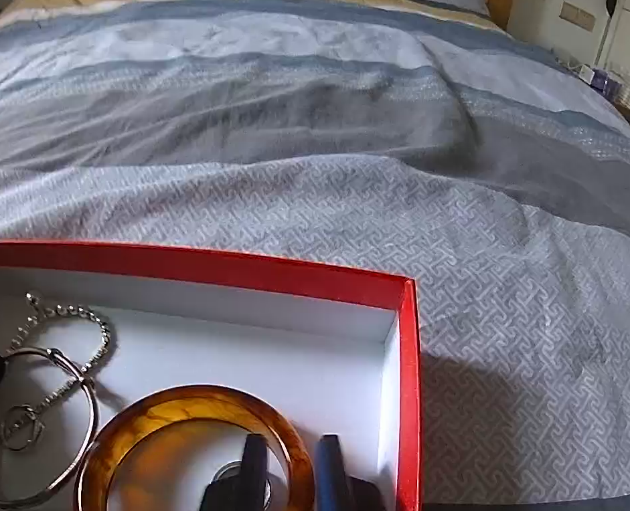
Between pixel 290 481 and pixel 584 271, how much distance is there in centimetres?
19.8

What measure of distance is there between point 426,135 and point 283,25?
44.4 centimetres

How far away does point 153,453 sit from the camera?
0.119 metres

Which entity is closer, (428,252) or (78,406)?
(78,406)

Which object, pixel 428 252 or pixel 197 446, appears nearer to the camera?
pixel 197 446

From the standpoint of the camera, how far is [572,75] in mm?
671

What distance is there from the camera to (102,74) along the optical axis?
0.406 meters

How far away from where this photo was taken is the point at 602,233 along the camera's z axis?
0.234 metres

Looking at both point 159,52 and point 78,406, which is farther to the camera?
point 159,52

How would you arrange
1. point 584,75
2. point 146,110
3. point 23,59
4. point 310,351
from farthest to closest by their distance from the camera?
point 584,75
point 23,59
point 146,110
point 310,351

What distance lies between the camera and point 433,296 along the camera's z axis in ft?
0.572

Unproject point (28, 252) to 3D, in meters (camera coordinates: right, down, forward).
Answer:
(-0.118, -0.007, 0.142)

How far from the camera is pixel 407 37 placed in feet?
1.950

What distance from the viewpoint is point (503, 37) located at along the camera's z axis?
843 millimetres

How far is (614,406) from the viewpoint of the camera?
0.140 meters

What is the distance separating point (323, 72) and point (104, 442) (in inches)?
14.85

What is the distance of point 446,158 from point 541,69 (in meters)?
0.575

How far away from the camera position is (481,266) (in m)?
0.190

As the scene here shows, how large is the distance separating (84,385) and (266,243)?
0.101 metres

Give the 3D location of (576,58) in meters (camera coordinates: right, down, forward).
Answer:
(1.152, -0.949, 1.422)

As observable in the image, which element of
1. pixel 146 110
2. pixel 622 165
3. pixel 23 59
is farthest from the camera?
pixel 23 59

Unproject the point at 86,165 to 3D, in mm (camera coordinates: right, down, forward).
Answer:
(-152, -68, 247)

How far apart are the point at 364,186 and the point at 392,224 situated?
0.029 meters
